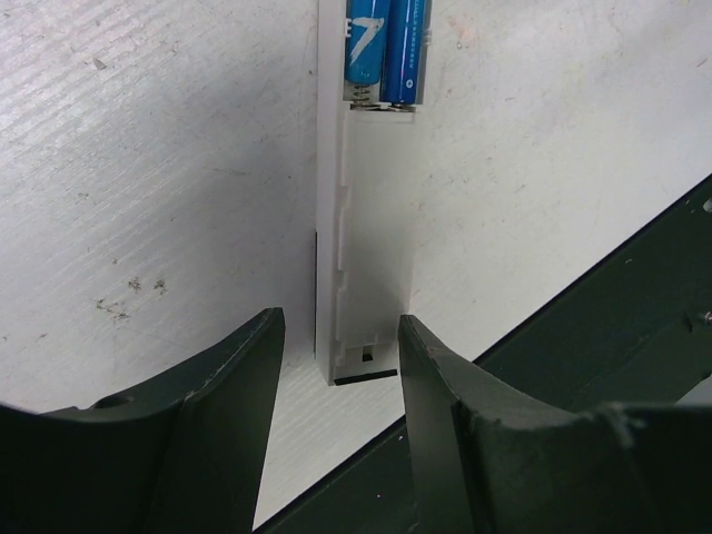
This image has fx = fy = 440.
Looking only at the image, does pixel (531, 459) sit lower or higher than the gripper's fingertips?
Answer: Lower
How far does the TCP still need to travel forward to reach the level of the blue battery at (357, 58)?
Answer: Approx. 3.7 centimetres
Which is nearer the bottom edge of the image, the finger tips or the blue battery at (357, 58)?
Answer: The finger tips
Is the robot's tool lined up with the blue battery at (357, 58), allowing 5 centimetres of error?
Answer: No
